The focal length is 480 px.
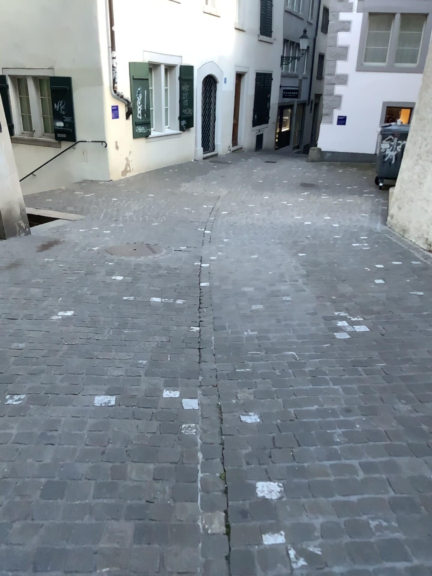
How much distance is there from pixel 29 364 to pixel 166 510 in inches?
55.8

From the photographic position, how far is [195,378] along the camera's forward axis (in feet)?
9.00

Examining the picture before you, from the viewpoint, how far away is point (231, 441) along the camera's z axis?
2.16 m

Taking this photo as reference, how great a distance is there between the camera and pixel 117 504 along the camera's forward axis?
5.73ft

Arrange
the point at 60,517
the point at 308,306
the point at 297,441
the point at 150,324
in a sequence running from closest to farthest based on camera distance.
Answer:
the point at 60,517
the point at 297,441
the point at 150,324
the point at 308,306

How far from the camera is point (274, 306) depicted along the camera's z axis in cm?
396

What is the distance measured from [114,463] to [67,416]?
44cm

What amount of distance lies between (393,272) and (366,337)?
1798 millimetres

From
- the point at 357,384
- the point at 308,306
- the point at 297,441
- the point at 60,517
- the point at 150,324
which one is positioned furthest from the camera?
the point at 308,306

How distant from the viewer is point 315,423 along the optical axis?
2.29 metres

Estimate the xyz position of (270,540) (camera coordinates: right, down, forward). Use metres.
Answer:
(0.19, 0.87, 1.61)

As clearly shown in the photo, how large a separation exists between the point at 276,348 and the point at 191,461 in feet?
4.21

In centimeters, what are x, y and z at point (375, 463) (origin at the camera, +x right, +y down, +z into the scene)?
(67, 76, 200)

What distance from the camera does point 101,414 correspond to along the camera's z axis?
231 centimetres

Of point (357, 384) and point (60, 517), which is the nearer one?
point (60, 517)

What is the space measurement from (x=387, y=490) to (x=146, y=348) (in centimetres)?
171

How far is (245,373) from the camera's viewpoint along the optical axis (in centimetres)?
281

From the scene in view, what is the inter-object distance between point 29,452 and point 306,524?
115cm

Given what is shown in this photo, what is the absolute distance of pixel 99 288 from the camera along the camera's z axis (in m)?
4.27

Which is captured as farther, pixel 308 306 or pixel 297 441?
pixel 308 306

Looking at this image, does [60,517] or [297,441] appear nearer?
[60,517]

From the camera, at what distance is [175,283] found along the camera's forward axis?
14.9 ft

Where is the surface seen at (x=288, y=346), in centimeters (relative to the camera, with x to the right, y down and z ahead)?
(49, 43, 319)
